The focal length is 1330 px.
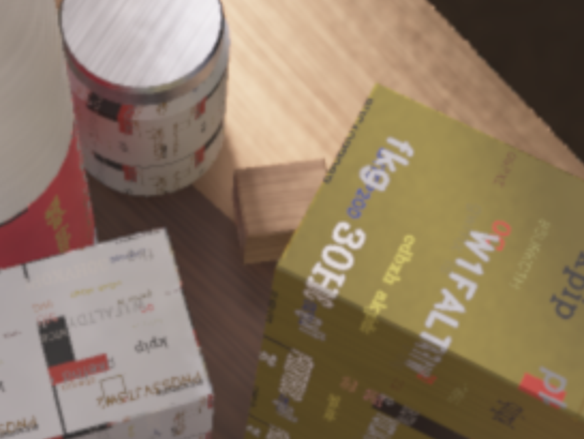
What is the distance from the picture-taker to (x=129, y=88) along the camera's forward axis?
528mm

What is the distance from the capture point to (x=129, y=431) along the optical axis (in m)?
0.434

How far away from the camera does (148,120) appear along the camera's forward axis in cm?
54.6

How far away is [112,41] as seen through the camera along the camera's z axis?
0.535 metres

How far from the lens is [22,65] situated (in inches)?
15.08

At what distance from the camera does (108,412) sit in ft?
1.374

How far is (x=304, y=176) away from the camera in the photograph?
0.596 m

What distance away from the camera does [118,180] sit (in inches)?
23.90

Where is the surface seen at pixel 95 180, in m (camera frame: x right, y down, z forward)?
(-0.093, -0.018, 0.626)

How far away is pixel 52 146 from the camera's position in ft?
1.442
